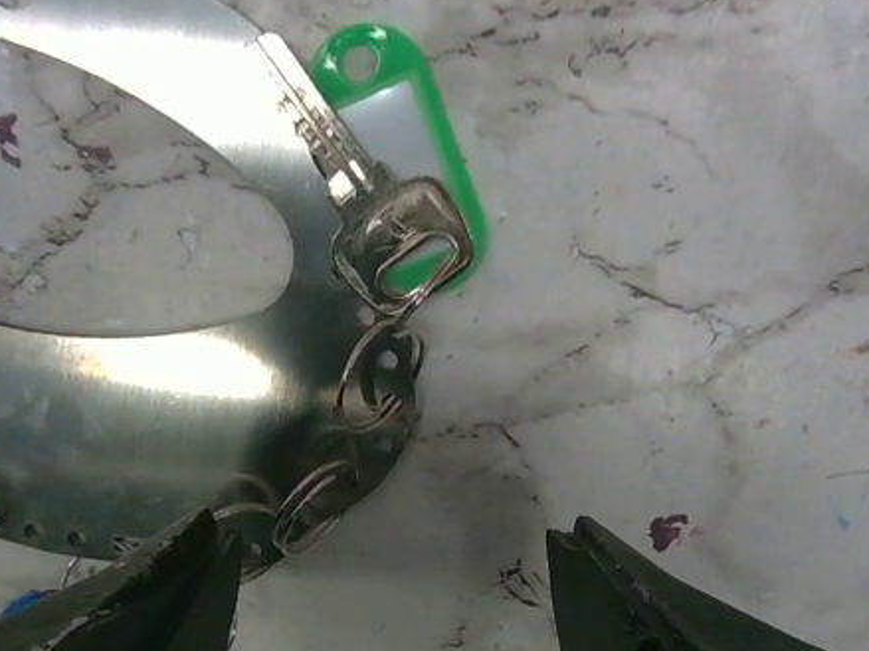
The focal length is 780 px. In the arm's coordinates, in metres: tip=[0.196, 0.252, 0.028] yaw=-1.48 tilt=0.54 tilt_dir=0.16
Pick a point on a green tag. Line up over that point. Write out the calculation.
Green tag: pixel (388, 103)
Where the gripper would land: (400, 500)
Gap right in the picture ≈ 0.001 m
Gap up in the picture ≈ 0.078 m
Picture right, in the arm's axes = (cos(yaw), sin(yaw)) = (cos(-1.48), sin(-1.48)) = (0.091, -0.996)
Picture up, in the arm's axes = (-sin(yaw), cos(yaw)) = (0.996, 0.091)
Move = gap right × picture right + gap up × picture up = 0.001 × (0.091, -0.996) + 0.078 × (0.996, 0.091) = (0.078, 0.006) m
New position = tip + move = (0.196, 0.252) + (0.078, 0.006) = (0.274, 0.258) m
Distance to move = √(0.078² + 0.006²) = 0.078 m
Lined up already (within 0.02 m)? 0.078 ≥ 0.02, so no
